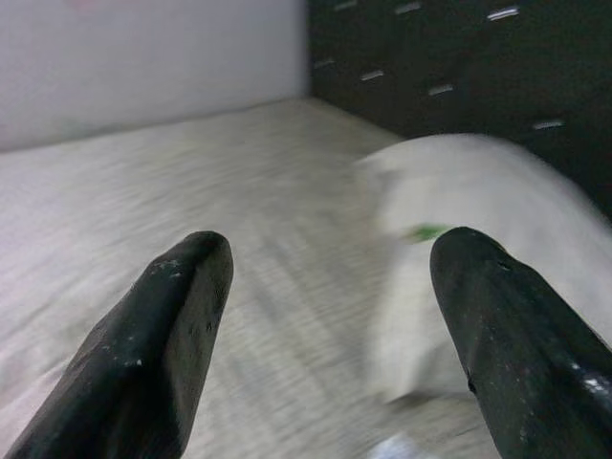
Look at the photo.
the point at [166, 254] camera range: 8.4 cm.
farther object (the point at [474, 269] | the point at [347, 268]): The point at [347, 268].
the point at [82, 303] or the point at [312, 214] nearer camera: The point at [82, 303].
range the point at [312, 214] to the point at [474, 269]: 75.4 cm.
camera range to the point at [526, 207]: 53.4 cm.
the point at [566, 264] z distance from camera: 45.7 cm.
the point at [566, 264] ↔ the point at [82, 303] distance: 69.6 cm.
